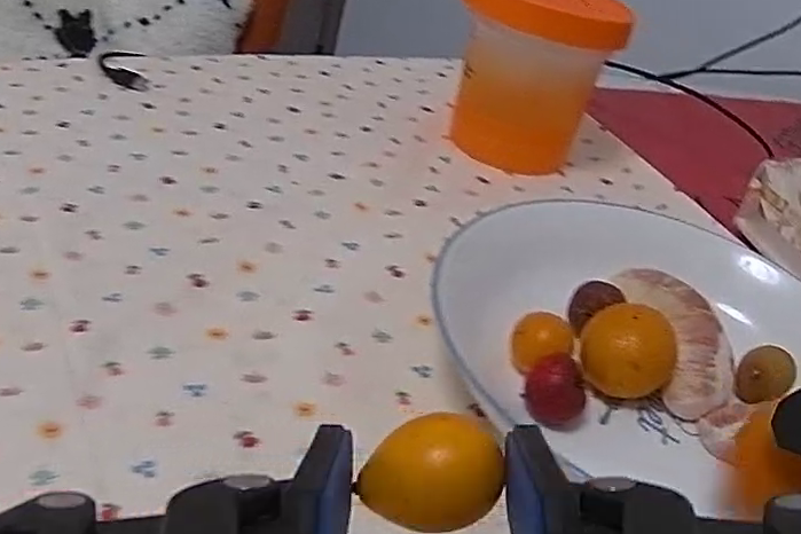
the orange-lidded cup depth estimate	459 mm.
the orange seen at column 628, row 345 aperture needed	37 mm.
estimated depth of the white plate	365 mm.
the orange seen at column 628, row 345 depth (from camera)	313 mm.
